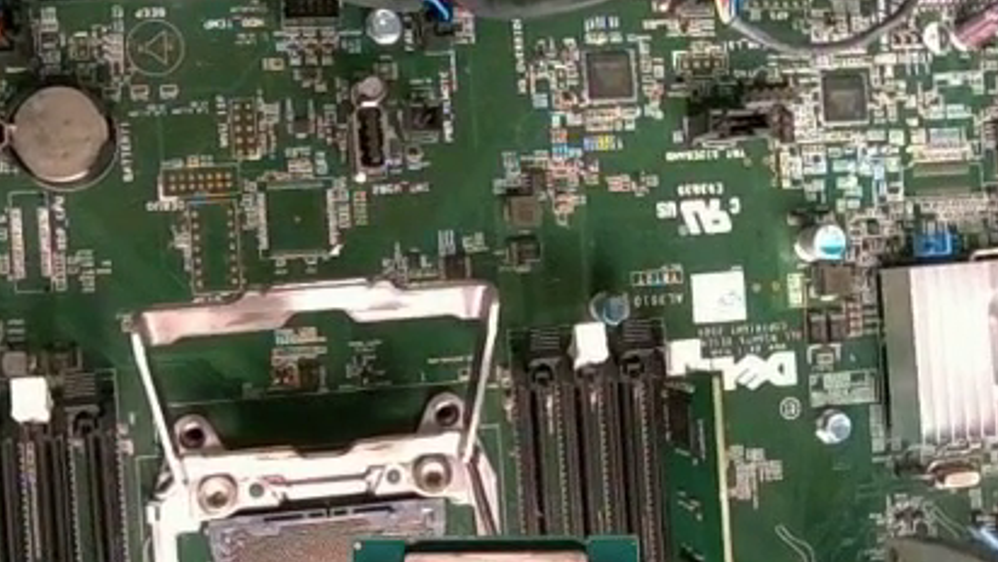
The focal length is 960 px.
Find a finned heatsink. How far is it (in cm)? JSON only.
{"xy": [979, 347], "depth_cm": 22.2}
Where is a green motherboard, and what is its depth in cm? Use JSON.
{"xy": [376, 175], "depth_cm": 21.4}
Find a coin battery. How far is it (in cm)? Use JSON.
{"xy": [61, 134], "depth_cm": 20.1}
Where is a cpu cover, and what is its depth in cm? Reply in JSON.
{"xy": [318, 313], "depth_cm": 21.1}
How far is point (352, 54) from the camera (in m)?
0.215
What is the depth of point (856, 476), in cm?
22.9
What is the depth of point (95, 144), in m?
0.201
